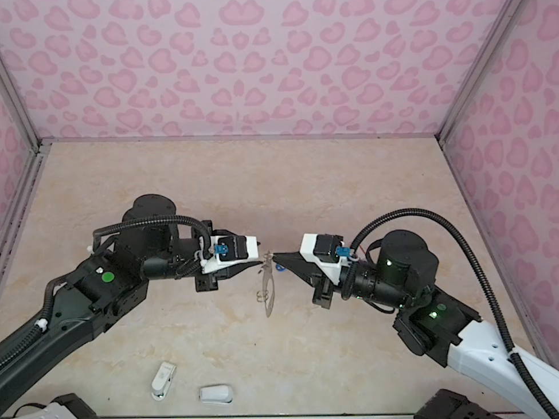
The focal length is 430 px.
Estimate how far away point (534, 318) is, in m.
0.943
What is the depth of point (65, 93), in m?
1.142
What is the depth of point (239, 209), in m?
1.071
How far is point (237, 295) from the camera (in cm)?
93.3
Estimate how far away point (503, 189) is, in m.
1.031
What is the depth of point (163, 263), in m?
0.593
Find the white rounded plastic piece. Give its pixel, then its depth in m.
(211, 394), 0.785 m
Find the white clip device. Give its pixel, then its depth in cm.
(160, 384), 78.3 cm
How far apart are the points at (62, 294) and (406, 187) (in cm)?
92.2
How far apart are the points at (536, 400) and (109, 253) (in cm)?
53.1
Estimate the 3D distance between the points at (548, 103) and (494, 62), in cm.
18.9
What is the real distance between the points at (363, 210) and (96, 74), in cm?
76.0
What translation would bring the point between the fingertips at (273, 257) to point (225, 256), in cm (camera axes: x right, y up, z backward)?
-8.1, 2.8, 14.1
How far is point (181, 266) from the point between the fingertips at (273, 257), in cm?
16.9
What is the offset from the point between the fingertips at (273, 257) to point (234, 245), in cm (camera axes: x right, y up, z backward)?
-7.0, 4.3, 15.0
